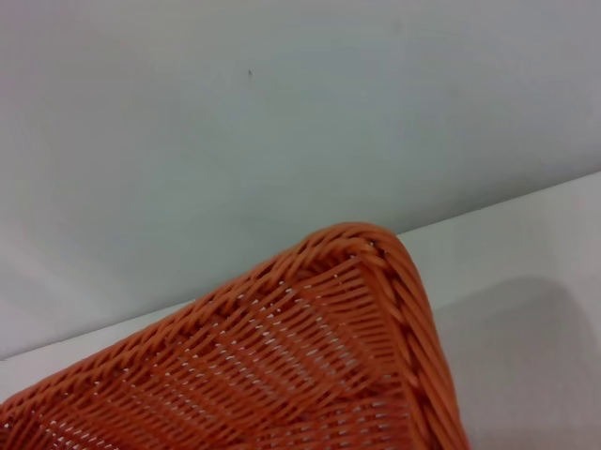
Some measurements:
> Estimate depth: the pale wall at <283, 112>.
35.1 centimeters
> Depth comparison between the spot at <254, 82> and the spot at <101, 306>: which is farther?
the spot at <101, 306>
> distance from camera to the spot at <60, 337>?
62.7 centimeters
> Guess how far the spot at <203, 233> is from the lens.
45.3 centimeters
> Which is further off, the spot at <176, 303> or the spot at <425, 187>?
the spot at <176, 303>
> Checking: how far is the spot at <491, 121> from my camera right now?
33.8 centimeters
